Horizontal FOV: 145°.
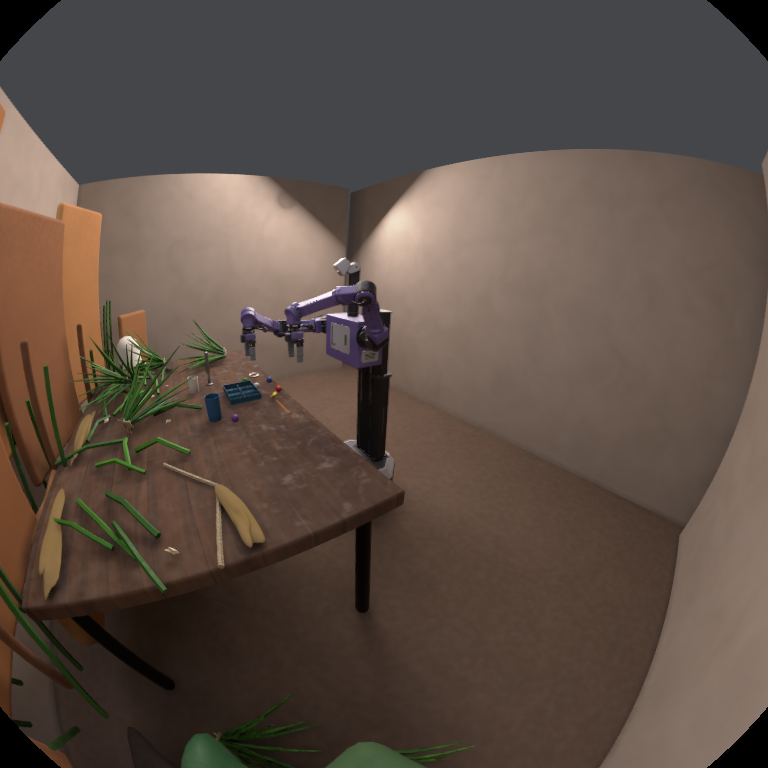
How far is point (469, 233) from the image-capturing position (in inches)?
102.01

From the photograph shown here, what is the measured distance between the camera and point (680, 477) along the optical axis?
55.46 inches

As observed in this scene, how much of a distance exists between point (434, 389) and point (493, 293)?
128.1 cm

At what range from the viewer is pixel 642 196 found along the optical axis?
1294 mm

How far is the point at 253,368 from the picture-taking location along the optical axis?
6.093ft

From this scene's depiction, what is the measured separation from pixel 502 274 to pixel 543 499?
190.5 cm

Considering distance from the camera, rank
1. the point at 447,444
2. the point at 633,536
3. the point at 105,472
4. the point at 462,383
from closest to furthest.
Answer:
the point at 105,472 < the point at 633,536 < the point at 447,444 < the point at 462,383

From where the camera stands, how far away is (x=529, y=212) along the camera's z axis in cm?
206.7

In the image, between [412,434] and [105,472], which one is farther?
[412,434]

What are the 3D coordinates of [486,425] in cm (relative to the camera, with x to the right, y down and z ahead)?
(102.3, 41.4, 288.3)

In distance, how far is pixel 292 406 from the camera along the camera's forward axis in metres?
1.366

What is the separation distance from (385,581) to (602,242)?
104.06 inches

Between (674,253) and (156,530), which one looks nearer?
(156,530)

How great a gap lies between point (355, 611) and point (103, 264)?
3.856 meters

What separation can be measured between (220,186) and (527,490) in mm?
4358

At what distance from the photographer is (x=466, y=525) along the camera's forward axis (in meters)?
1.709

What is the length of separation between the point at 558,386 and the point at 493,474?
0.904 metres

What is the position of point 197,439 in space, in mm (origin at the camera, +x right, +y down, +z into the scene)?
(-729, 217, 1015)

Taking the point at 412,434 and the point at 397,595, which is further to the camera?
the point at 412,434

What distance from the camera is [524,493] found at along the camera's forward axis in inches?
78.22

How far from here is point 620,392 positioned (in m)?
1.795

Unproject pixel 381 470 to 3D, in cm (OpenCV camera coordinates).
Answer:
(-1.6, 54.3, 184.6)

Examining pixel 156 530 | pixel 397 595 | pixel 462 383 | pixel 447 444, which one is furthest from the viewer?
pixel 462 383
